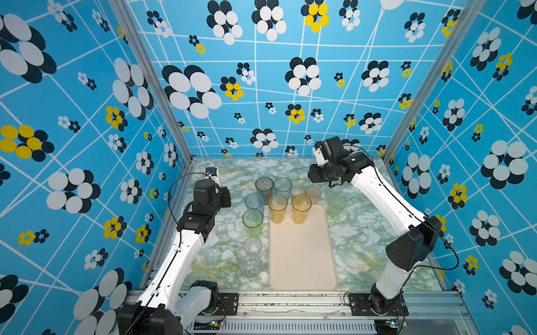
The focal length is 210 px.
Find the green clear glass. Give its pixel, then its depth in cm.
(252, 222), 83.6 cm
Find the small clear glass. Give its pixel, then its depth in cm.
(252, 245), 89.0 cm
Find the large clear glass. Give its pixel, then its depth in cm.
(251, 265), 83.8 cm
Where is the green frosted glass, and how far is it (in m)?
(334, 210), 0.977 m
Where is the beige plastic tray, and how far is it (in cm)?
(300, 256), 85.7 cm
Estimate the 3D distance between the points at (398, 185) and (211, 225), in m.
1.042
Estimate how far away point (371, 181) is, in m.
0.524
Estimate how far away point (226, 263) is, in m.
0.848
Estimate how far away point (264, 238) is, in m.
0.915
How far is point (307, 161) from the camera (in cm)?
121.0
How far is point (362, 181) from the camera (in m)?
0.538
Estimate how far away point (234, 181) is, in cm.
112.3
